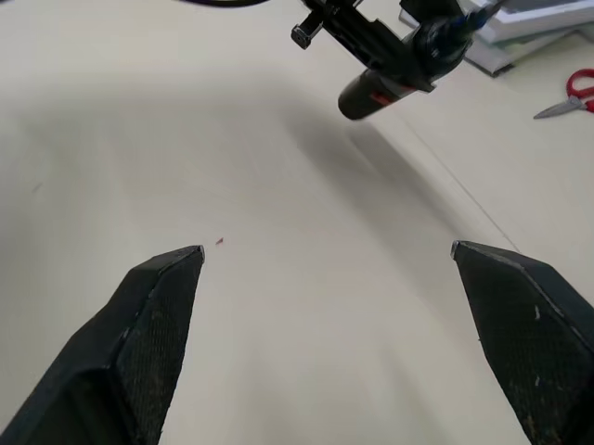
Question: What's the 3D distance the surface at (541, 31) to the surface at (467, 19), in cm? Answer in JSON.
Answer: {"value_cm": 32.8}

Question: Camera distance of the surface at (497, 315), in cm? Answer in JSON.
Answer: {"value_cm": 8.0}

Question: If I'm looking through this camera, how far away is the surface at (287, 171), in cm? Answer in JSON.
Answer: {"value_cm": 31.5}

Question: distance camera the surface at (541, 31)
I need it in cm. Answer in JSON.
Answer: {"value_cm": 43.5}

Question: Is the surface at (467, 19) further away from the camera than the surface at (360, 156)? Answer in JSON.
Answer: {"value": false}

